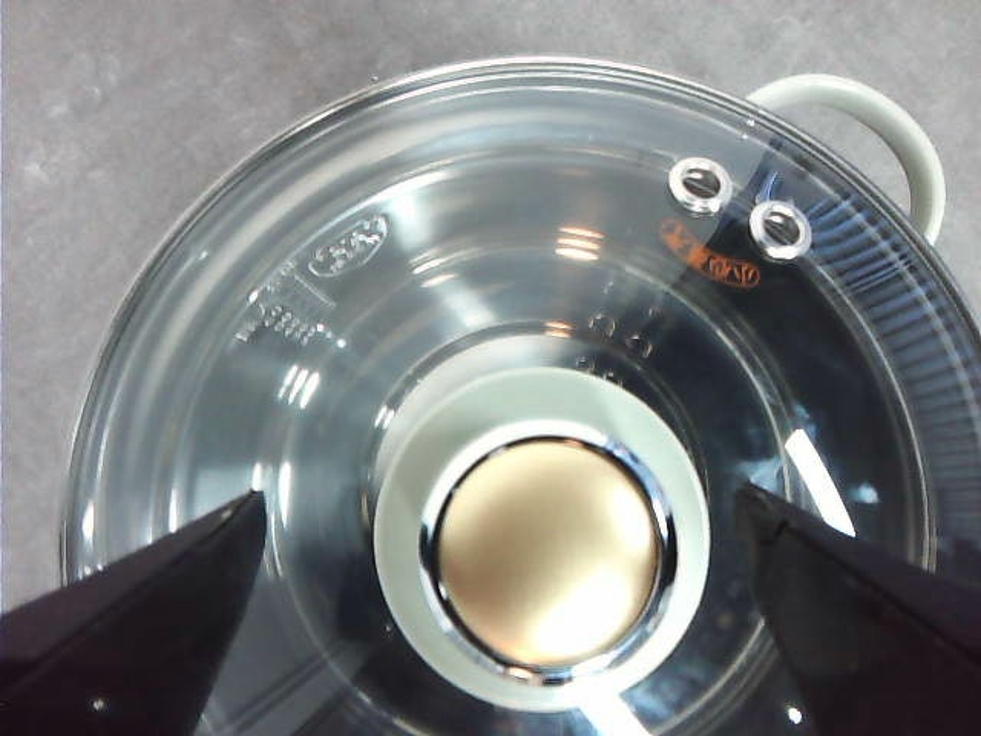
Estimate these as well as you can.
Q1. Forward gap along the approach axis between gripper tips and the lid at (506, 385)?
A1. 1.2 centimeters

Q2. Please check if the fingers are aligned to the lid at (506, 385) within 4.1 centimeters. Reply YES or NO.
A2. YES

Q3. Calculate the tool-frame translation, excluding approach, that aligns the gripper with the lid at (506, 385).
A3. right: 0.1 centimeters, up: 2.1 centimeters

